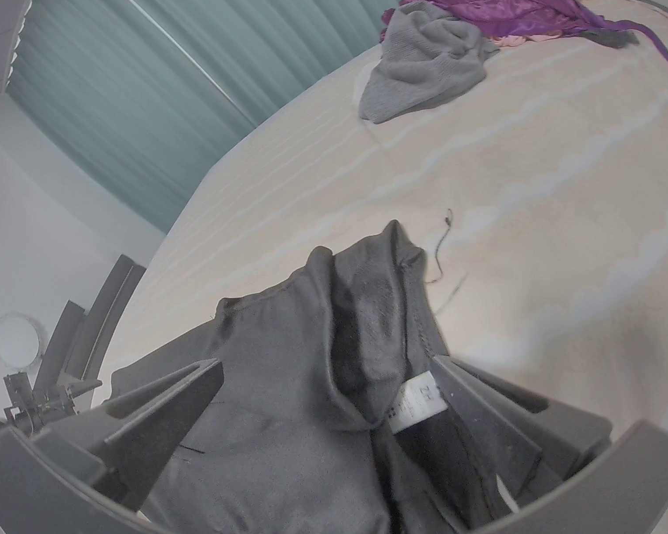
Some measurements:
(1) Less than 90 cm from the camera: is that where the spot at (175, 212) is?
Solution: no
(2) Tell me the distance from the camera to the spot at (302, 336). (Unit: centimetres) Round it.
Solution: approximately 15 cm
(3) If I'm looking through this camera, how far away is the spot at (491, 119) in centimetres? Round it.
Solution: approximately 16 cm
